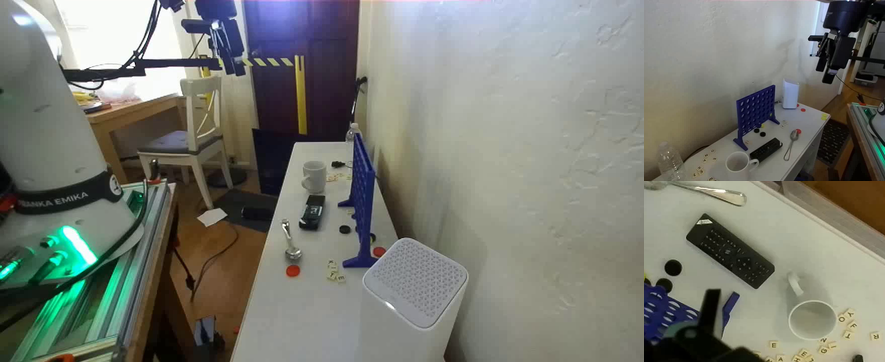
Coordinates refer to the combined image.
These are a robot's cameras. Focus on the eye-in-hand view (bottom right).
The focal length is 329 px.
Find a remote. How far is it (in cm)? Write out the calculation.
Pixel: (730, 250)
Endpoints: (694, 224), (766, 280)
Apparent size = √((766 − 694)² + (280 − 224)²) = 91 px
Physical size ≈ 16.1 cm
Distance = focal length × physical size ÷ apparent size = 329 × 16.1 ÷ 91 = 58.2 cm
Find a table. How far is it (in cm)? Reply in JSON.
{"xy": [876, 275], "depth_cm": 61.0}
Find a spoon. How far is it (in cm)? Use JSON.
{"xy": [693, 187], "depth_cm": 54.3}
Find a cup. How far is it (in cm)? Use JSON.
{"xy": [809, 311], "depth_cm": 58.9}
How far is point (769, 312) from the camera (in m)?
0.66
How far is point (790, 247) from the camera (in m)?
0.59
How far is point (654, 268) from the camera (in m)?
0.62
